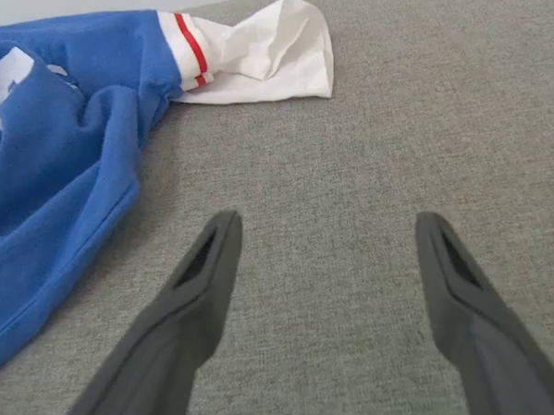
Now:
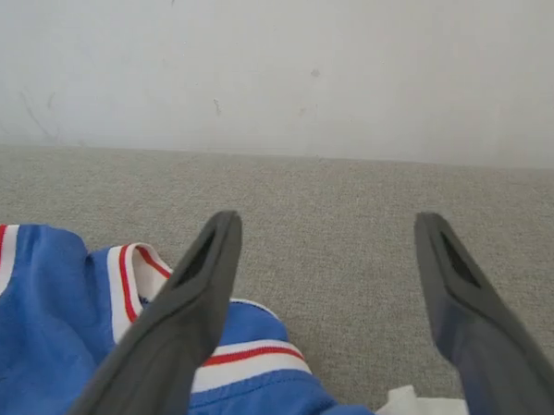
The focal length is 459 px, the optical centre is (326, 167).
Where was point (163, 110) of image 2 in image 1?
[18, 3]
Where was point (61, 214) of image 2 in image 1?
out of view
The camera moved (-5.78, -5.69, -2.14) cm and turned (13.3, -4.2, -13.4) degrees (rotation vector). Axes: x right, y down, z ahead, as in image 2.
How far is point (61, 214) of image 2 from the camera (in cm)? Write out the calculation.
In image 1: out of view, so can't triangulate
Depth ≈ 34.7 cm
